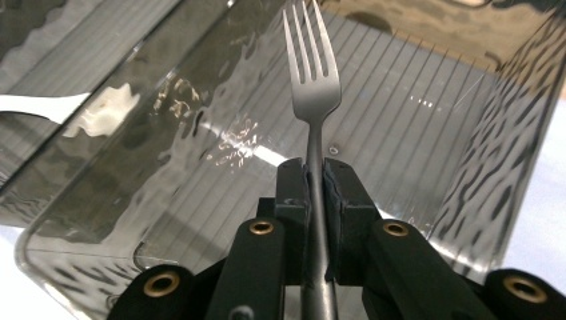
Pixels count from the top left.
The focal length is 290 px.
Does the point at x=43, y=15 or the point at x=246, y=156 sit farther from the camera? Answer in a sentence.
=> The point at x=43, y=15 is deeper.
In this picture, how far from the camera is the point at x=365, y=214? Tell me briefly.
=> Around 7.7 cm.
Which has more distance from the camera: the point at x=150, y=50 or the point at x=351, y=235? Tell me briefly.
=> Probably the point at x=150, y=50.
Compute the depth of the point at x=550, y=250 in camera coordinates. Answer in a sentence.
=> It's roughly 16.2 cm from the lens.
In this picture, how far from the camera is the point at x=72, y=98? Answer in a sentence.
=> It's roughly 22.6 cm from the lens.
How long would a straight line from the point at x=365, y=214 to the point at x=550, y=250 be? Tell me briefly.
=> 15.9 cm or so.
